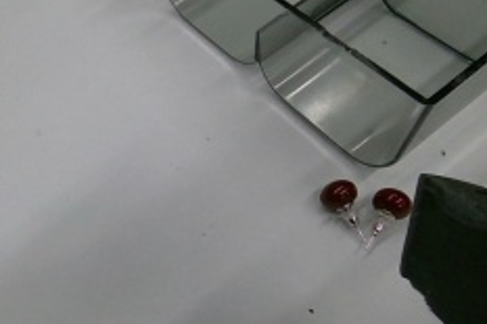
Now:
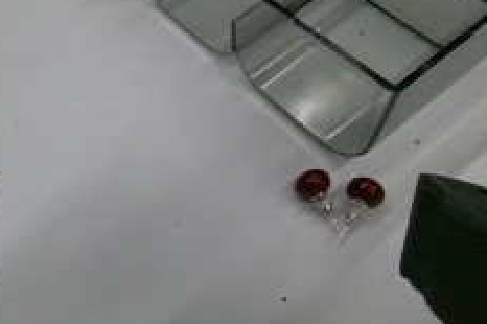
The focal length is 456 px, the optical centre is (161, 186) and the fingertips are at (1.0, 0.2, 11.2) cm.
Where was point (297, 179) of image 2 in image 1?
[323, 190]
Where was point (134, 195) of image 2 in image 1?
[155, 204]
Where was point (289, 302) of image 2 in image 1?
[314, 312]
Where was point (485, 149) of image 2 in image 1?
out of view
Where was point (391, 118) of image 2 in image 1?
[421, 130]
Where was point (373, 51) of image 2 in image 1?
[397, 61]
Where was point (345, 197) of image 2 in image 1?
[372, 208]
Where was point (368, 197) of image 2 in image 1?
[395, 209]
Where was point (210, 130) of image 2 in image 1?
[232, 140]
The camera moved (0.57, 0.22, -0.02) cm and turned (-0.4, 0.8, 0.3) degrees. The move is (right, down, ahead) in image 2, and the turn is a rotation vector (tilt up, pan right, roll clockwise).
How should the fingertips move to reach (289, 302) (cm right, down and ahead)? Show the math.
In image 1: (314, 312)
Lens distortion: small
Corrected for the turn = (314, 312) rotated by (0.4, -0.8, -0.3) degrees = (307, 307)
Shift in x = 307 − 289 = 18 px
Pixels from centre = 307 − 161 = 146 px
Depth = (focal length × move right − pixels from centre × move ahead) / shift = (456 × 0.57 − 146 × (-0.02)) / 18 = (259.92 − (-2.92)) / 18 = 262.84 / 18 = 14.6 cm
Right of the camera = (x − centre x) × depth / focal length = (289 − 161) × 14.6 / 456 = 4.1 cm
Down from the camera = (y − centre y) × depth / focal length = (302 − 186) × 14.6 / 456 = 3.7 cm
Offset = (right, down, depth) − fingertips = (4.1, 3.7, 14.6) − (1.0, 0.2, 11.2) = (3.1, 3.5, 3.4) cm
Between the fingers? no
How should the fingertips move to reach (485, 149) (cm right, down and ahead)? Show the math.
In image 1: out of view, so can't triangulate
Depth ≈ 14.9 cm
Right of the camera = (x − centre x) × depth / focal length = (485 − 161) × 14.9 / 456 = 10.6 cm
Down from the camera = (y − centre y) × depth / focal length = (149 − 186) × 14.9 / 456 = -1.2 cm
Offset = (right, down, depth) − fingertips = (10.6, -1.2, 14.9) − (1.0, 0.2, 11.2) = (9.6, -1.4, 3.7) cm
Between the fingers? no
